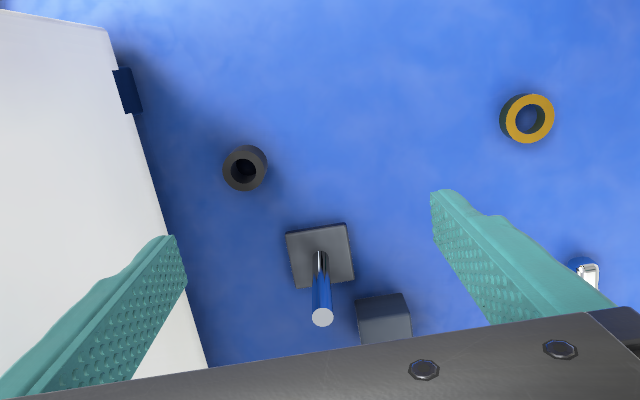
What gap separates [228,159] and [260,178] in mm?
31

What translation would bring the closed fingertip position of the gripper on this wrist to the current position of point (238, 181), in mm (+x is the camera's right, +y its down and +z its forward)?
(-64, -33, 180)

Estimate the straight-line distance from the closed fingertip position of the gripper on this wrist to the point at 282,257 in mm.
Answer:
236

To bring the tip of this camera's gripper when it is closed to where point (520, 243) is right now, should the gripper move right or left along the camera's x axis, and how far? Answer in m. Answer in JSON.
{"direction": "right", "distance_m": 0.063}

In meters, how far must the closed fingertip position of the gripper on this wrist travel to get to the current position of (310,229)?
0.21

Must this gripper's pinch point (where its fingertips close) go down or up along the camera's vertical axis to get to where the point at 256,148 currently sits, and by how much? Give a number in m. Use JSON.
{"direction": "up", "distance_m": 0.063}

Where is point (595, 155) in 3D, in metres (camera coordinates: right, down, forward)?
(0.254, -0.041, 0.389)

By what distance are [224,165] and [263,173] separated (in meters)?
0.03

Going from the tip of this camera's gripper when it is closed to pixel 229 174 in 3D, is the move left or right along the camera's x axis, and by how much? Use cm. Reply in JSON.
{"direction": "left", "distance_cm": 7.1}

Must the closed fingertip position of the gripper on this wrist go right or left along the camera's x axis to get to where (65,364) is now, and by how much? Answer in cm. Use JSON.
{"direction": "left", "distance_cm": 5.6}

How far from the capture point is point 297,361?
2.83 inches

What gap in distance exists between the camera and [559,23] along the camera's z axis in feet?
1.16

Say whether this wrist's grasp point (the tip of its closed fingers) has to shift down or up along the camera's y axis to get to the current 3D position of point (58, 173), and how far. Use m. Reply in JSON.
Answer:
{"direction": "up", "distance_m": 0.032}

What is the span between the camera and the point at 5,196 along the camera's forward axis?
0.655 ft

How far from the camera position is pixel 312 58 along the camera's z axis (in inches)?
14.17

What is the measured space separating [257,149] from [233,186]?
0.131ft

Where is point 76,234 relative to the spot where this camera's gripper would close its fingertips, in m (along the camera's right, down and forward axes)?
(-0.137, 0.003, 0.063)

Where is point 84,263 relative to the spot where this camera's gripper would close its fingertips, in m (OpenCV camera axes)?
(-0.134, 0.021, 0.066)

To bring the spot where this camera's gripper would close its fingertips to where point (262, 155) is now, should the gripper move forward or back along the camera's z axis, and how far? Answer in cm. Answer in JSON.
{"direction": "forward", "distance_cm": 18.9}

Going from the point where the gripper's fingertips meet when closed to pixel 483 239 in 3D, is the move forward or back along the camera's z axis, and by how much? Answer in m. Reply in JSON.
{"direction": "back", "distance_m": 0.057}
